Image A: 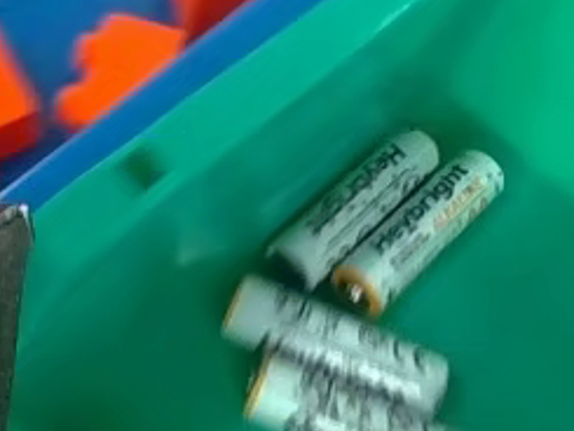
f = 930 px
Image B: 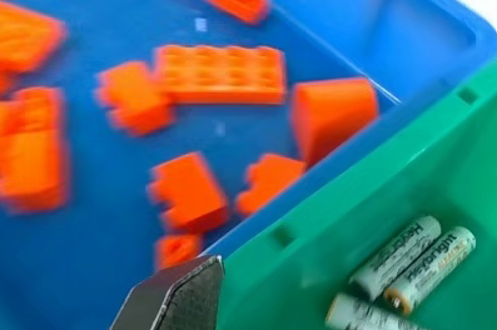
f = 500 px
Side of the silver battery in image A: right.
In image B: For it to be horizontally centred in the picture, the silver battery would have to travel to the left.
